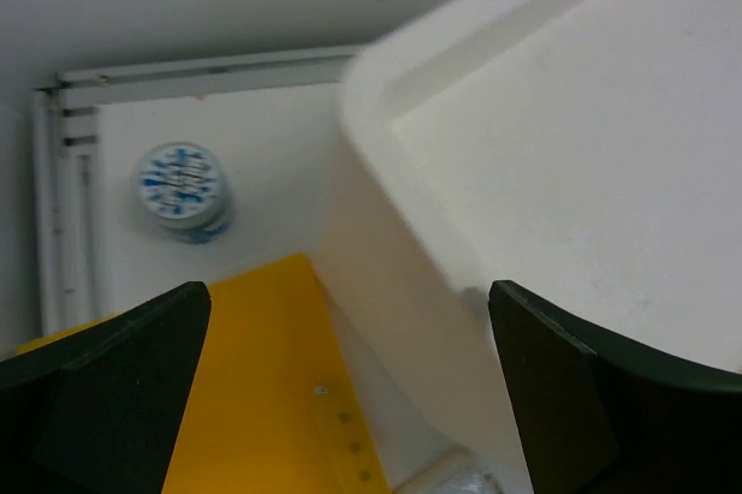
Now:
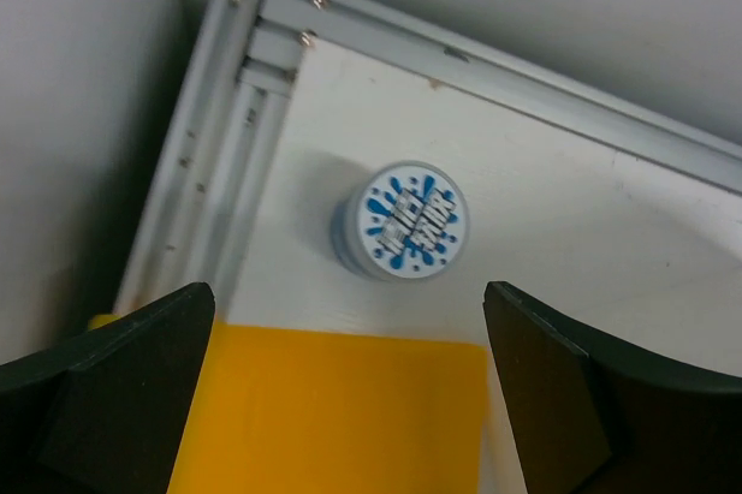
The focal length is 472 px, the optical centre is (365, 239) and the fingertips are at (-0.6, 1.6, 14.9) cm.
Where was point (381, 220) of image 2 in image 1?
[157, 189]
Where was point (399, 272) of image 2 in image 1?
[182, 215]
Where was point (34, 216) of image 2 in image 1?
out of view
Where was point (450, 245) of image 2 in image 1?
[212, 185]
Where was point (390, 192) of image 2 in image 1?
[156, 169]
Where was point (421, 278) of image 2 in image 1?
[201, 213]
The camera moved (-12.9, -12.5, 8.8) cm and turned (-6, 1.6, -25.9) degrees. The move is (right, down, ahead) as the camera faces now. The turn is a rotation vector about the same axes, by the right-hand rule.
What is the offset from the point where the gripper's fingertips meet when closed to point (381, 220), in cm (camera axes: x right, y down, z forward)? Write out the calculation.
Same point in image 1: (157, 189)
Lens distortion: small
Corrected for the turn = (157, 189) rotated by (6, -1.6, 25.9) degrees = (192, 46)
Disparity in x = 192 - 381 = -189 px
Pixels from centre = 192 - 365 = -173 px
Depth = (focal length × move right - pixels from centre × move ahead) / disparity = (472 × (-12.9) - (-173) × 8.8) / (-189) = (-6088.8 - (-1522.4)) / (-189) = -4566.4 / (-189) = 24.2 cm
Right of the camera = (x - centre x) × depth / focal length = (381 - 365) × 24.2 / 472 = 0.8 cm
Down from the camera = (y - centre y) × depth / focal length = (220 - 239) × 24.2 / 472 = -1.0 cm
From the fingertips = (right, down, depth) - fingertips = (0.8, -1.0, 24.2) - (-0.6, 1.6, 14.9) = (1.4, -2.6, 9.3) cm
Would the fingertips close on that exact spot? no
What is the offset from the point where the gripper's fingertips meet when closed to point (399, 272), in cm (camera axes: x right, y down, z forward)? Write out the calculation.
Same point in image 1: (182, 215)
Lens distortion: small
Corrected for the turn = (182, 215) rotated by (6, -1.6, 25.9) degrees = (204, 83)
Disparity in x = 204 - 399 = -195 px
Pixels from centre = 204 - 365 = -161 px
Depth = (focal length × move right - pixels from centre × move ahead) / disparity = (472 × (-12.9) - (-161) × 8.8) / (-195) = (-6088.8 - (-1416.8)) / (-195) = -4672 / (-195) = 24.0 cm
Right of the camera = (x - centre x) × depth / focal length = (399 - 365) × 24.0 / 472 = 1.7 cm
Down from the camera = (y - centre y) × depth / focal length = (272 - 239) × 24.0 / 472 = 1.7 cm
From the fingertips = (right, down, depth) - fingertips = (1.7, 1.7, 24.0) - (-0.6, 1.6, 14.9) = (2.3, 0.1, 9.1) cm
Would the fingertips close on that exact spot? no
